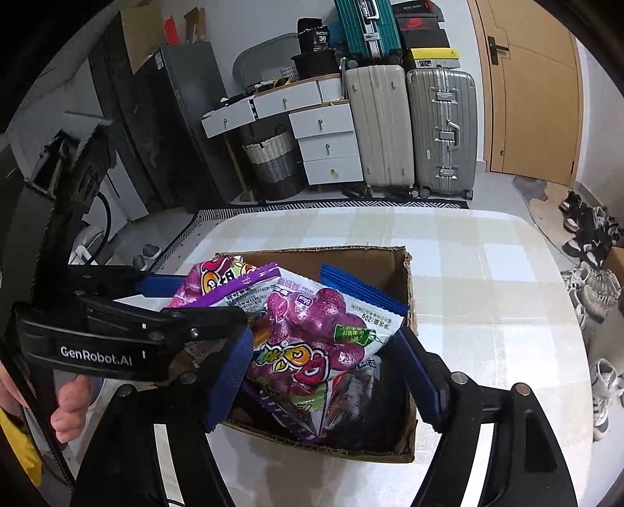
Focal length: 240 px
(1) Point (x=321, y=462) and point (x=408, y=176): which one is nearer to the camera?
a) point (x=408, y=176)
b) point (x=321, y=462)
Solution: b)
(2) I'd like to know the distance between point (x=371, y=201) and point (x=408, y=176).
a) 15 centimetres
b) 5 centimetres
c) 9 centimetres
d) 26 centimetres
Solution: d)
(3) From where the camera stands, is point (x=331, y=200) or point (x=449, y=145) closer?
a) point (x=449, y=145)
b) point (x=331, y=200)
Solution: a)
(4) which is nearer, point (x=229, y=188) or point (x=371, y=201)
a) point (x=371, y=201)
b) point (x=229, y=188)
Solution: a)
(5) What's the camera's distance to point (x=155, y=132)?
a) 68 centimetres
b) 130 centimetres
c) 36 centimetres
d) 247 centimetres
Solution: b)
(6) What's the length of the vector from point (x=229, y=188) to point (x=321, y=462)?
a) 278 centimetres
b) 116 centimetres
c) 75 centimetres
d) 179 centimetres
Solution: d)
